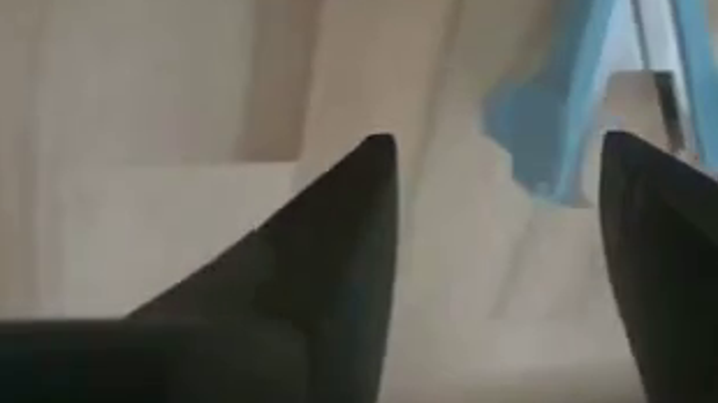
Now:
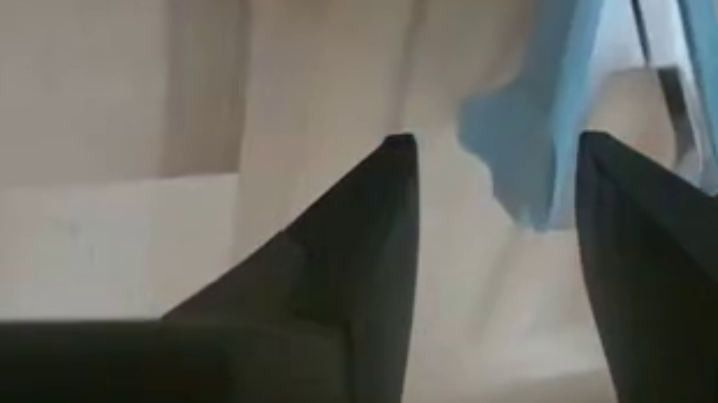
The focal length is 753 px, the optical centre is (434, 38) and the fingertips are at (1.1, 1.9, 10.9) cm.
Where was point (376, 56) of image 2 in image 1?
[418, 56]
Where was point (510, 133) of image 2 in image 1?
[528, 122]
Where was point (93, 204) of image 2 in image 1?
[176, 184]
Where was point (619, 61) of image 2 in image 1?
[622, 64]
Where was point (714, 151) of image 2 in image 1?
[699, 145]
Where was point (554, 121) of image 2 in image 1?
[566, 113]
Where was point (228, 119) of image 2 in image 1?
[292, 110]
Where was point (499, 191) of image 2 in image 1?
[516, 172]
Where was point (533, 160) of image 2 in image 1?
[547, 145]
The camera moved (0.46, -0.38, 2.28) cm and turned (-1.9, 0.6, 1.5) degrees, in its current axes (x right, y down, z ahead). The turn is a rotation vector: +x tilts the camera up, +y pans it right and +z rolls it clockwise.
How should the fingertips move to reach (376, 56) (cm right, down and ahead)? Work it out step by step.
Match in image 1: (418, 56)
Lens distortion: small
Without the rotation = (418, 56) rotated by (1.9, -0.6, -1.5) degrees = (410, 32)
Parallax in x = 410 − 376 = 34 px
Pixels from centre = 410 − 434 = -24 px
Depth = (focal length × move right − pixels from centre × move ahead) ÷ parallax = (753 × 0.46 − (-24) × 2.28) ÷ 34 = (346.38 − (-54.72)) ÷ 34 = 401.1 ÷ 34 = 11.8 cm
Right of the camera = (x − centre x) × depth ÷ focal length = (376 − 434) × 11.8 ÷ 753 = -0.9 cm
Down from the camera = (y − centre y) × depth ÷ focal length = (56 − 38) × 11.8 ÷ 753 = 0.3 cm
Offset = (right, down, depth) − fingertips = (-0.9, 0.3, 11.8) − (1.1, 1.9, 10.9) = (-2.0, -1.6, 0.9) cm
Between the fingers? maybe
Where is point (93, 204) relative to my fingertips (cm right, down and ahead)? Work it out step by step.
Match in image 1: (176, 184)
Lens distortion: small
Without the rotation = (176, 184) rotated by (1.9, -0.6, -1.5) degrees = (172, 165)
Parallax in x = 172 − 93 = 79 px
Pixels from centre = 172 − 434 = -262 px
Depth = (focal length × move right − pixels from centre × move ahead) ÷ parallax = (753 × 0.46 − (-262) × 2.28) ÷ 79 = (346.38 − (-597.36)) ÷ 79 = 943.74 ÷ 79 = 11.9 cm
Right of the camera = (x − centre x) × depth ÷ focal length = (93 − 434) × 11.9 ÷ 753 = -5.4 cm
Down from the camera = (y − centre y) × depth ÷ focal length = (204 − 38) × 11.9 ÷ 753 = 2.6 cm
Offset = (right, down, depth) − fingertips = (-5.4, 2.6, 11.9) − (1.1, 1.9, 10.9) = (-6.5, 0.7, 1.0) cm
Between the fingers? no
